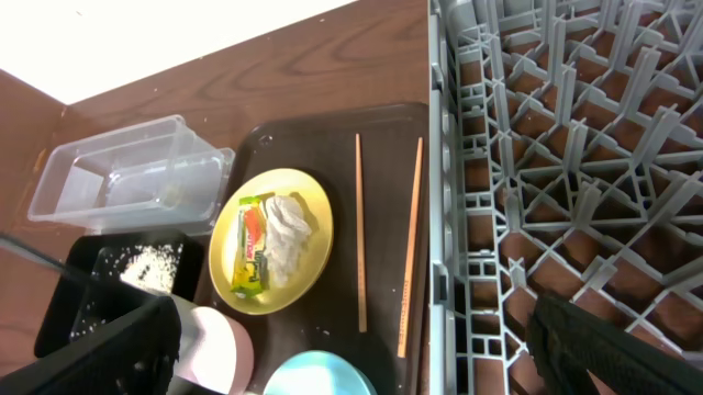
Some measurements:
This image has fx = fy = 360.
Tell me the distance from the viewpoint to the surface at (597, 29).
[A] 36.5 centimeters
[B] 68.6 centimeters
A
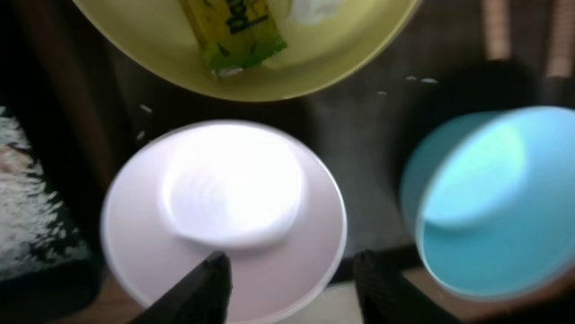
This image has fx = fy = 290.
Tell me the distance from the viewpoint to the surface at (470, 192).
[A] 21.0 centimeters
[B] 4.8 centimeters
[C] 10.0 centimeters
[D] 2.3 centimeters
A
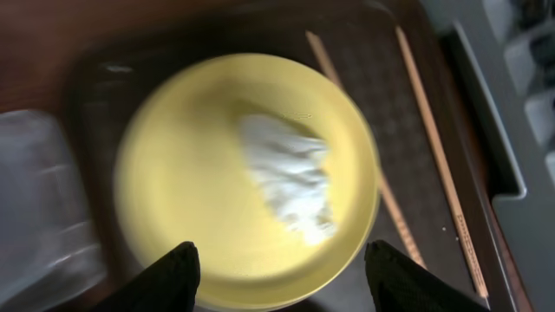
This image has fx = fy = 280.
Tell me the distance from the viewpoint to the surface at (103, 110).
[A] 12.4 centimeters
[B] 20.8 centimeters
B
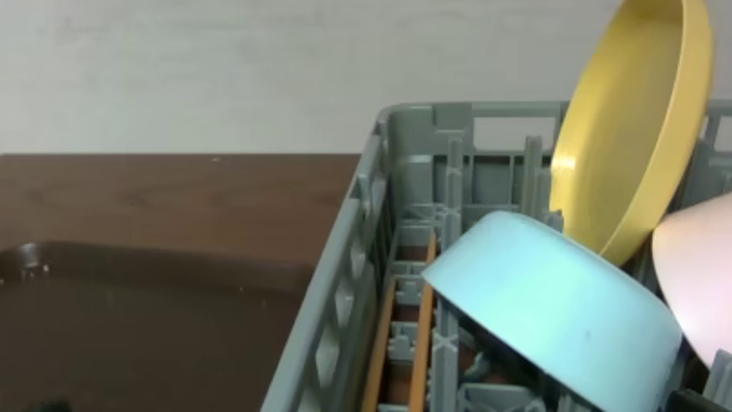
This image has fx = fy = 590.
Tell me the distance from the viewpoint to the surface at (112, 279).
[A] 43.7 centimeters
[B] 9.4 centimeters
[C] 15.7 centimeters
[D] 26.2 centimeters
A
